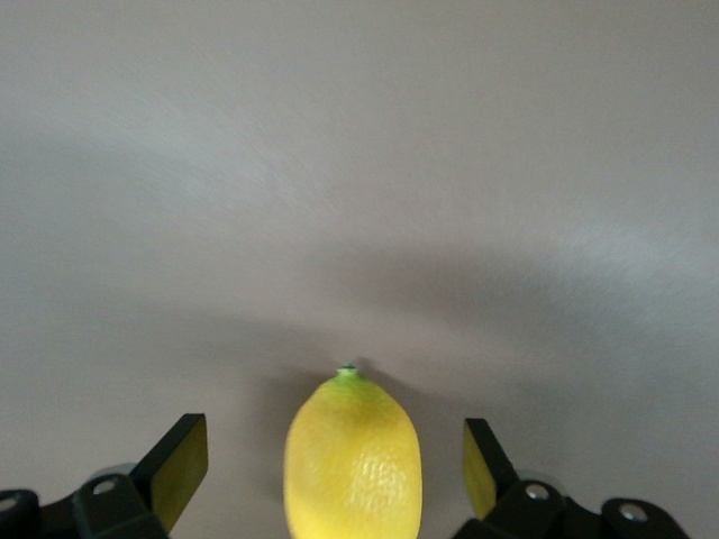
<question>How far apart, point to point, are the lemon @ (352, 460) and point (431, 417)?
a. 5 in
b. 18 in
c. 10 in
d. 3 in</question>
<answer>d</answer>
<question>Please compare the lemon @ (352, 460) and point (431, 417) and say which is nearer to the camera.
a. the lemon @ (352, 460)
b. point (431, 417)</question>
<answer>a</answer>
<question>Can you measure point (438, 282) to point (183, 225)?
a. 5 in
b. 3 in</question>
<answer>a</answer>
